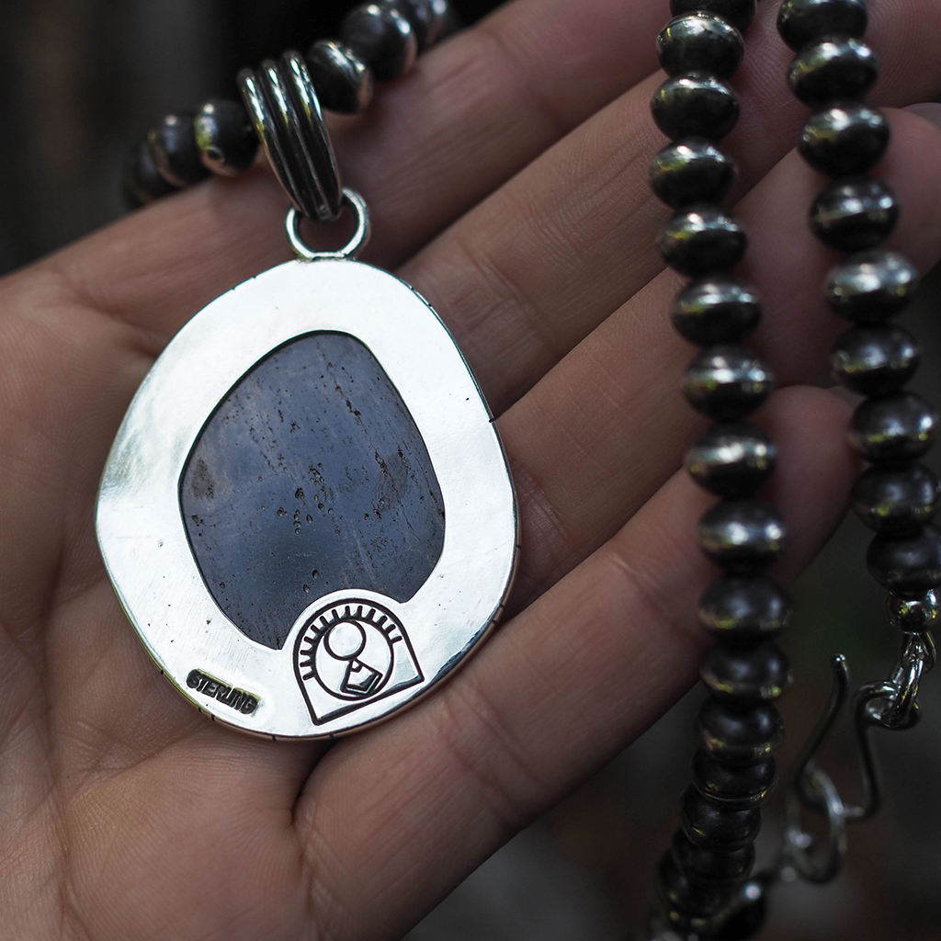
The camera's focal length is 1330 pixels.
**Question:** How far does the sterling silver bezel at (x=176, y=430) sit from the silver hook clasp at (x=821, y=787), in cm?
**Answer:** 8.7 cm

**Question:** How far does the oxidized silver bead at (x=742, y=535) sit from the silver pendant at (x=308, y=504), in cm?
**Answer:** 4.9 cm

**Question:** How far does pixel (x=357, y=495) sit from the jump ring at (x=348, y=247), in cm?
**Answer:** 3.2 cm

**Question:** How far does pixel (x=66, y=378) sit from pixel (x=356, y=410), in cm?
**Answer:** 3.6 cm

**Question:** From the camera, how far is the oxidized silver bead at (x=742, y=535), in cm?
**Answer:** 12.7 cm

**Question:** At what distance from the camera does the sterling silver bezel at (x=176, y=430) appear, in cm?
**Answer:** 15.2 cm

